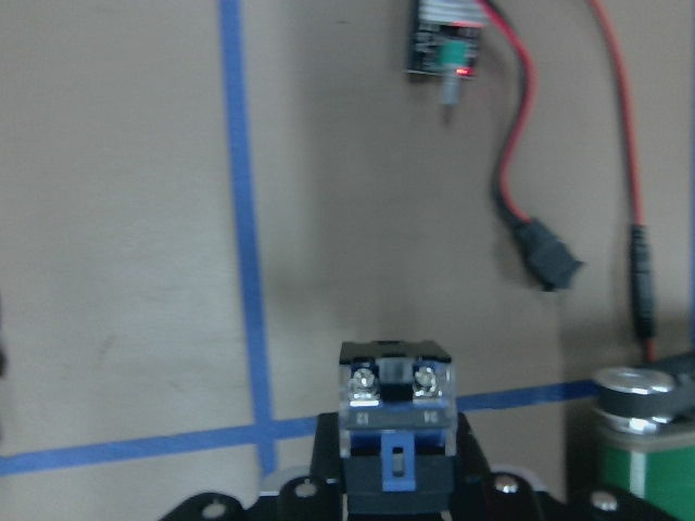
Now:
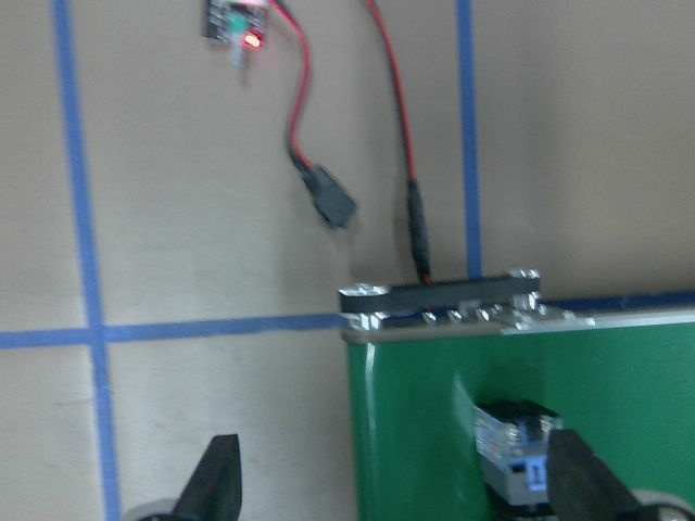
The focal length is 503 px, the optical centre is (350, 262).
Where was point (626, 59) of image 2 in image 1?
out of view
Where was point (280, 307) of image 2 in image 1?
[478, 384]
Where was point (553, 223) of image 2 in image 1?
out of view
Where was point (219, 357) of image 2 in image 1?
hidden
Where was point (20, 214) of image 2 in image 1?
[172, 293]
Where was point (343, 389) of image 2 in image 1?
[548, 473]
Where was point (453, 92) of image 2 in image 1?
[684, 116]
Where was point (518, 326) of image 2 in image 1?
out of view
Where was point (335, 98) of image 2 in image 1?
[549, 129]
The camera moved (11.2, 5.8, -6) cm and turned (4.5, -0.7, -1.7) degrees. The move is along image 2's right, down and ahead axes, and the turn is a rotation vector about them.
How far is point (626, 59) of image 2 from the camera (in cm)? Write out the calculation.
In image 1: out of view, so can't triangulate
Depth ≈ 33.7 cm
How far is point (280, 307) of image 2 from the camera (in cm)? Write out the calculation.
In image 1: (478, 384)
Lens distortion: small
With the camera's turn undone = (478, 384) rotated by (-4.5, 0.7, 1.7) degrees = (483, 431)
Disparity in x = 483 - 280 = 203 px
Pixels from centre = 483 - 350 = 133 px
Depth = (focal length × move right - pixels from centre × move ahead) / disparity = (503 × 11.2 - 133 × (-6)) / 203 = (5633.6 - (-798)) / 203 = 6431.6 / 203 = 31.7 cm
